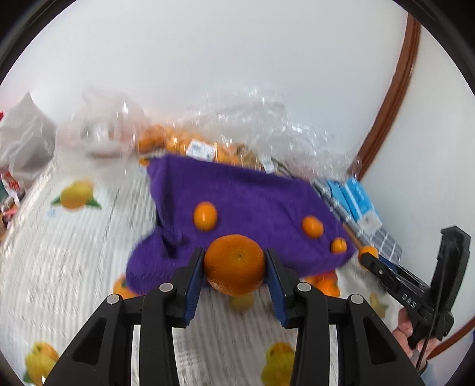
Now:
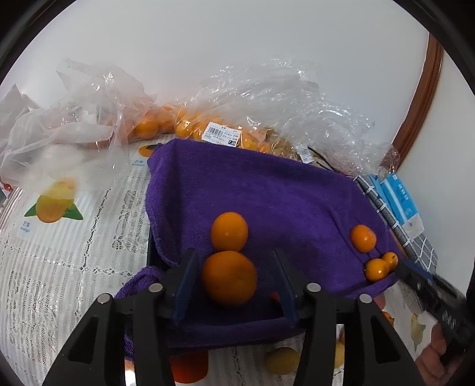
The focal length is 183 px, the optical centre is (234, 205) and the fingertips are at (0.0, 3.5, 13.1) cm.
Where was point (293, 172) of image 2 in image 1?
[256, 178]
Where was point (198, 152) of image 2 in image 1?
[184, 165]
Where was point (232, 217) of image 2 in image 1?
[207, 206]
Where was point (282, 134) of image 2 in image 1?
[250, 148]
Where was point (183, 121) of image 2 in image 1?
[172, 138]
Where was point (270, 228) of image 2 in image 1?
[234, 216]
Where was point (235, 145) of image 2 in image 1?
[211, 157]
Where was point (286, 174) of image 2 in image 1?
[250, 179]
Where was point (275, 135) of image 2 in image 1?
[244, 149]
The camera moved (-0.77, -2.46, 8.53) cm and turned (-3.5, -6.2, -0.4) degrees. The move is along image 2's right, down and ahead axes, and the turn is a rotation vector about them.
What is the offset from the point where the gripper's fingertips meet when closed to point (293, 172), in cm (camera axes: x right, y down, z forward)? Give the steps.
Same point in image 1: (256, 178)
Lens distortion: too large to triangulate
Depth ≈ 26.5 cm
Right of the camera ≈ 9.0 cm
Down from the camera ≈ -5.1 cm
Offset = (right, down, depth) - fingertips = (9.0, -5.1, 26.5) - (0.0, 3.5, 13.1) = (9.0, -8.6, 13.4) cm
Would the fingertips close on that exact spot? no
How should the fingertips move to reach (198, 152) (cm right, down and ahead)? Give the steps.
Same point in image 1: (184, 165)
Lens distortion: small
With the camera's turn undone = (184, 165) rotated by (3.5, 6.2, 0.4) degrees = (204, 154)
Disparity in x = 204 - 198 = 6 px, too small to triangulate
Depth ≈ 21.2 cm
Right of the camera ≈ -4.3 cm
Down from the camera ≈ -6.4 cm
Offset = (right, down, depth) - fingertips = (-4.3, -6.4, 21.2) - (0.0, 3.5, 13.1) = (-4.3, -9.9, 8.1) cm
Would the fingertips close on that exact spot? no
